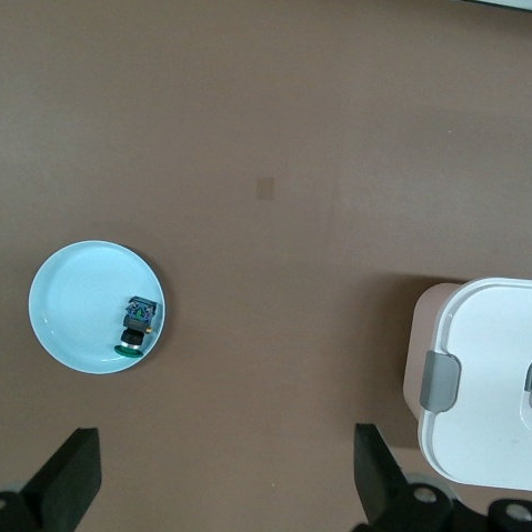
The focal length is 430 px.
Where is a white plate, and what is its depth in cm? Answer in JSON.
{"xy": [83, 287], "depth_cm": 59.2}
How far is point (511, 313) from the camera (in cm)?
45.4
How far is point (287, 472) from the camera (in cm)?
63.5
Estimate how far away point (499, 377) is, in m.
0.461
